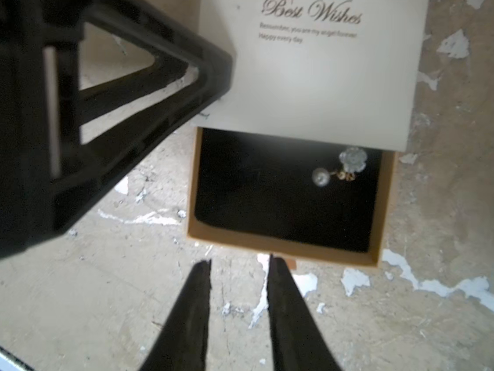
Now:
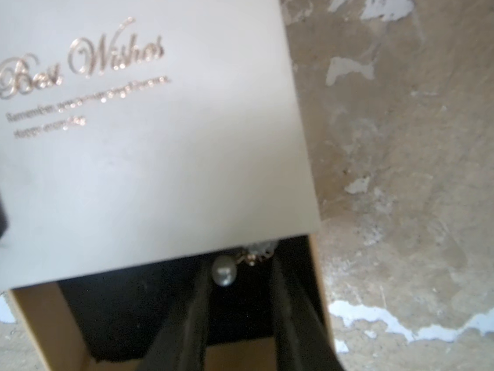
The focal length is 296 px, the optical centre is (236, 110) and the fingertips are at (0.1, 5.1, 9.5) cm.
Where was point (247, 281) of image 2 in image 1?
[332, 190]
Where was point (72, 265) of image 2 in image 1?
[252, 124]
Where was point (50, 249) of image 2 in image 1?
[244, 111]
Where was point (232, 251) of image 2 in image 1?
[333, 162]
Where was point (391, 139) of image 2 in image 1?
[437, 133]
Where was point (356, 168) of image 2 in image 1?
[410, 146]
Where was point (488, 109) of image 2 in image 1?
out of view
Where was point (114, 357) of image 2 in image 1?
[207, 221]
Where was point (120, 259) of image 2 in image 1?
[281, 129]
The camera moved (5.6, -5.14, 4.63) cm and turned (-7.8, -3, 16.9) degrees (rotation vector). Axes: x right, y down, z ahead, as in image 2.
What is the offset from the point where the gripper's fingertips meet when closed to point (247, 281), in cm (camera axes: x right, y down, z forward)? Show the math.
Match in image 1: (332, 190)
Lens distortion: small
Without the rotation = (332, 190) rotated by (7.8, 3, -16.9) degrees = (360, 117)
Shift in y = 117 − 281 = -164 px
Pixels from centre = 117 − 110 = 7 px
Depth = (focal length × move down − pixels from centre × move ahead) ÷ shift = (296 × (-5.14) − 7 × 4.63) ÷ (-164) = (-1521.44 − 32.41) ÷ (-164) = -1553.85 ÷ (-164) = 9.5 cm
Right of the camera ≈ 0.4 cm
Down from the camera ≈ 5.1 cm
Offset = (right, down, depth) − fingertips = (0.4, 5.1, 9.5) − (0.1, 5.1, 9.5) = (0.3, 0.0, 0.0) cm
If I closed now, would that point be between the fingertips? yes
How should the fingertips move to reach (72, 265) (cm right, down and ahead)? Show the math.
Match in image 1: (252, 124)
Lens distortion: small
Without the rotation = (252, 124) rotated by (7.8, 3, -16.9) degrees = (265, 77)
Shift in x = 265 − 72 = 193 px
Pixels from centre = 265 − 236 = 29 px
Depth = (focal length × move right − pixels from centre × move ahead) ÷ shift = (296 × 5.6 − 29 × 4.63) ÷ 193 = (1657.6 − 134.27) ÷ 193 = 1523.33 ÷ 193 = 7.9 cm
Right of the camera ≈ -4.4 cm
Down from the camera ≈ 3.9 cm
Offset = (right, down, depth) − fingertips = (-4.4, 3.9, 7.9) − (0.1, 5.1, 9.5) = (-4.5, -1.2, -1.6) cm
If I closed now, would that point be between the fingertips? maybe
